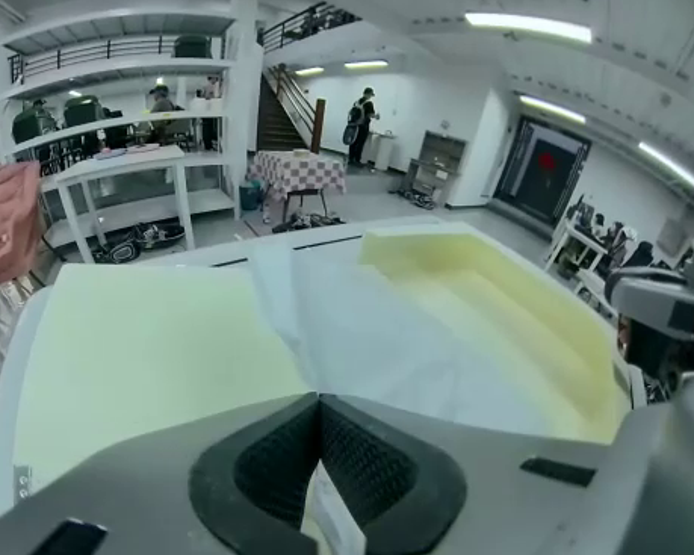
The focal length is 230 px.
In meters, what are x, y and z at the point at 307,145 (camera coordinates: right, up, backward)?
(-0.822, 2.992, -4.723)

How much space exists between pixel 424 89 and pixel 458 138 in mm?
1192

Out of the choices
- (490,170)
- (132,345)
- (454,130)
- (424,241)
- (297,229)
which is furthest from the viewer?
(490,170)

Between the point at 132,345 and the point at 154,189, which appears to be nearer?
the point at 132,345

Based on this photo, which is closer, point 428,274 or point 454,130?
point 428,274

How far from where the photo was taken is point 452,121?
356.9 cm

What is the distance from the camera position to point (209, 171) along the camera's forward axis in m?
2.460

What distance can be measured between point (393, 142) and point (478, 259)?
5.029m

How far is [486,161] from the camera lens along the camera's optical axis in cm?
421.3

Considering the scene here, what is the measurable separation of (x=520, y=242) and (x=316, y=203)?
3.685 metres

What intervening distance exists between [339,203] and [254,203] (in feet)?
4.018

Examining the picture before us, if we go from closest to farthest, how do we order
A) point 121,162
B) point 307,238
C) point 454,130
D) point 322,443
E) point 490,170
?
point 322,443 < point 307,238 < point 121,162 < point 454,130 < point 490,170

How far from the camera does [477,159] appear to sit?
152.79 inches

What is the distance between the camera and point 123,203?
1.593m

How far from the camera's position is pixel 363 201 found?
11.033ft

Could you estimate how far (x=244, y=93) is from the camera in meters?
1.686

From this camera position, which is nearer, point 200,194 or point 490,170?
point 200,194

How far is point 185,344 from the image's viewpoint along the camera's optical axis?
0.128 metres

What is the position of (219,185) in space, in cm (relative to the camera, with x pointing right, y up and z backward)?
(-141.2, 107.1, -224.8)

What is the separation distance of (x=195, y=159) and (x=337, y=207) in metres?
1.776

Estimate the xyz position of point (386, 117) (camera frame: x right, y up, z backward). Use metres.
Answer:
(0.910, 3.389, -4.331)

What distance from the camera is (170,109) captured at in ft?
6.821

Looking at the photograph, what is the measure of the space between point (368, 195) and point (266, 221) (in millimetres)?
2164
